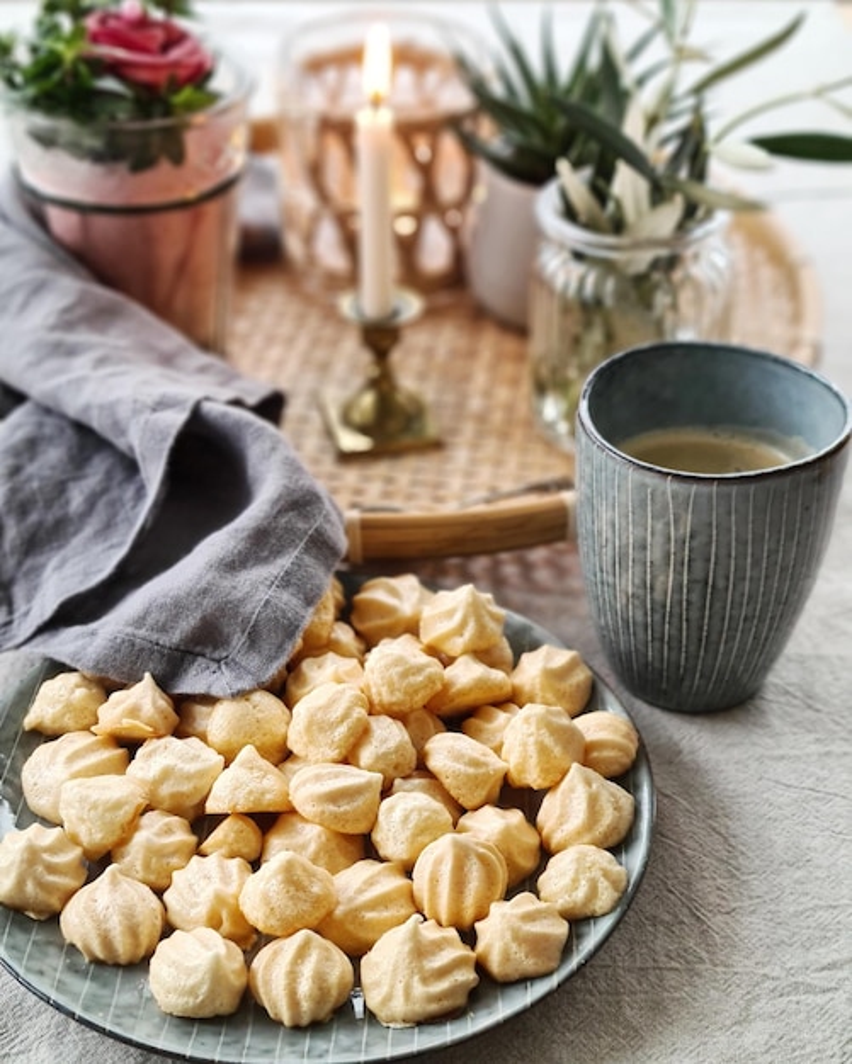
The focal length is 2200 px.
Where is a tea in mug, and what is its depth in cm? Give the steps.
Position in the image: (710, 451)
Edge pixels: (619, 446), (803, 454)
Span in the image = √((803 - 619)² + (454 - 446)²) = 184 px
Actual span ≈ 6.4 cm
Depth = focal length · actual span / span in the image = 2200 · 6.4 / 184 = 76.5 cm
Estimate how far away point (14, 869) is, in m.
0.67
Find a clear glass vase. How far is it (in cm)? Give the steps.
Position in the image: (614, 301)
Edge pixels: (529, 356), (727, 223)
Span in the image = √((727 - 529)² + (356 - 223)²) = 239 px
Actual span ≈ 9.3 cm
Depth = focal length · actual span / span in the image = 2200 · 9.3 / 239 = 85.6 cm
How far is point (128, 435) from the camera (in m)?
0.78
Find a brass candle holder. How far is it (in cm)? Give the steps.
Position in the image: (380, 390)
Edge pixels: (378, 452), (398, 289)
Span in the image = √((398 - 378)² + (452 - 289)²) = 164 px
Actual span ≈ 6.6 cm
Depth = focal length · actual span / span in the image = 2200 · 6.6 / 164 = 88.5 cm
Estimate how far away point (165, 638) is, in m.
0.73
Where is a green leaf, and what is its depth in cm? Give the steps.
Position in the image: (747, 56)
Edge pixels: (691, 92), (803, 19)
Span in the image = √((803 - 691)² + (92 - 19)²) = 134 px
Actual span ≈ 5.2 cm
Depth = focal length · actual span / span in the image = 2200 · 5.2 / 134 = 85.4 cm
